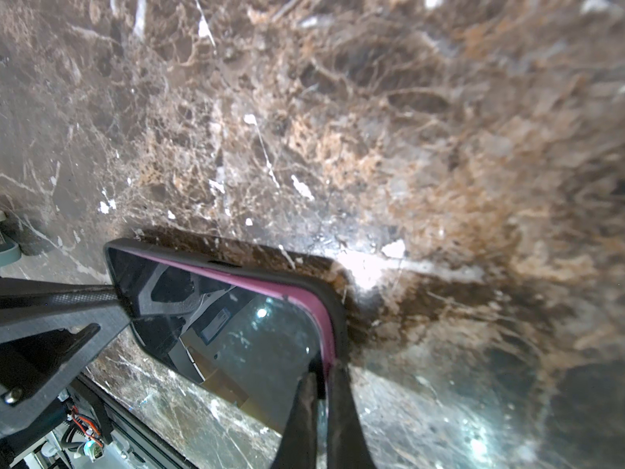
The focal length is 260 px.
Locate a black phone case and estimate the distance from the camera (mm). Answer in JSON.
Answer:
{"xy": [338, 313], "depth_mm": 93}

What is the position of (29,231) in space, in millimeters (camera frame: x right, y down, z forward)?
(-265, -3, 257)

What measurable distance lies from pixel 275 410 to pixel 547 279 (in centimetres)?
11.7

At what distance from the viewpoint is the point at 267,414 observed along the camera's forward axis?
12.9 centimetres

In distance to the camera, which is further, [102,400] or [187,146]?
[102,400]

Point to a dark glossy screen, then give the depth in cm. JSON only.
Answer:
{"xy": [231, 337], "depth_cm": 11.9}

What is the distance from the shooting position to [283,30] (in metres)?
0.076

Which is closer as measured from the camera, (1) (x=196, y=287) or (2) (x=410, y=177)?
(2) (x=410, y=177)

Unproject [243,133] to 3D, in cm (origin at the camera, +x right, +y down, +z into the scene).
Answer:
(-2.4, -3.4, 9.5)

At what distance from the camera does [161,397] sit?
0.223m

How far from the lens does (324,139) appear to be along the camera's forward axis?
0.080 meters

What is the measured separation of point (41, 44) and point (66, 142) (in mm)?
47

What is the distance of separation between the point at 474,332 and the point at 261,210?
3.16 inches

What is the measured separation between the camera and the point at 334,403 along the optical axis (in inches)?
2.90

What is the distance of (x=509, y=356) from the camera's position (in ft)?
0.236

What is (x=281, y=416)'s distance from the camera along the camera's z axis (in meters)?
0.122

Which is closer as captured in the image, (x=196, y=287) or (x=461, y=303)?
(x=461, y=303)

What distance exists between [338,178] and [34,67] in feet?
0.645

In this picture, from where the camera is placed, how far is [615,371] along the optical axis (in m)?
0.061
